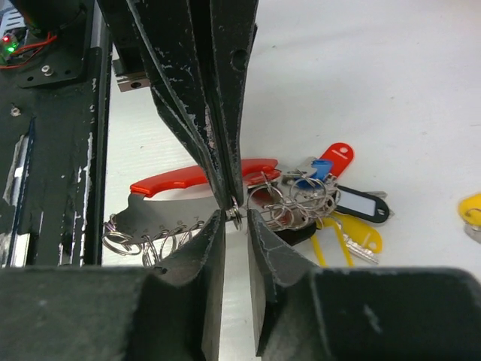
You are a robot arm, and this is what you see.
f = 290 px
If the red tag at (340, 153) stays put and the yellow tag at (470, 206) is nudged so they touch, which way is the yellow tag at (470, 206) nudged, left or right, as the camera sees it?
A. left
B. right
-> A.
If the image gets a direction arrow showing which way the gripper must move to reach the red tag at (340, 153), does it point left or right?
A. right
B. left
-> A.
